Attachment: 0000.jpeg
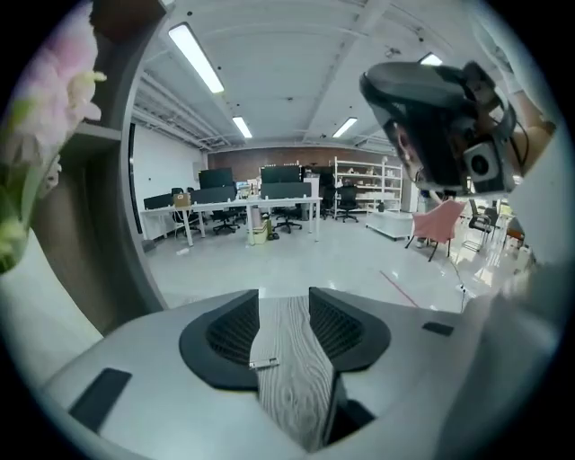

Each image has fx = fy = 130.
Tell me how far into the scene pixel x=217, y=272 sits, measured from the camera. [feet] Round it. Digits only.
5
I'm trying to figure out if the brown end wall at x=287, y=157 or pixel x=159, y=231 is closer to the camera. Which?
pixel x=159, y=231
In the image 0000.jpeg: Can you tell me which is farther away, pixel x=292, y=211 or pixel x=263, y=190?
pixel x=292, y=211
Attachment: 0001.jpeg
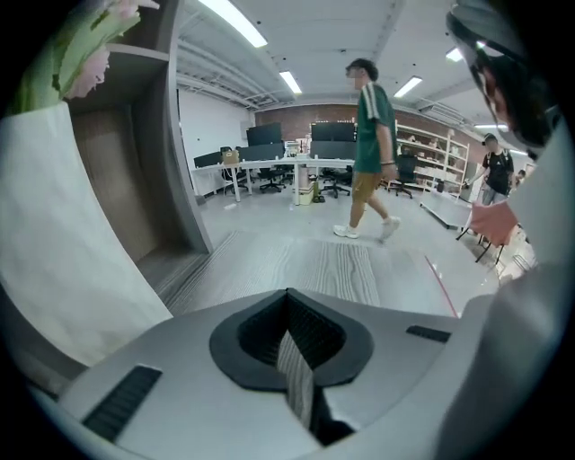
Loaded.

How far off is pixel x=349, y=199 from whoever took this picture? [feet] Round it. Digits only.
8
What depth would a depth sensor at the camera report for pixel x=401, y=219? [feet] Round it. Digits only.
6
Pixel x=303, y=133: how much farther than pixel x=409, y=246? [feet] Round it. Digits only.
8
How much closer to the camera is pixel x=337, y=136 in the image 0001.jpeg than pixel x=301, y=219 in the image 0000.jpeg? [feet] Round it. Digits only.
7
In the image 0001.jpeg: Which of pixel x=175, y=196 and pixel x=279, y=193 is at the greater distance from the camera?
pixel x=279, y=193
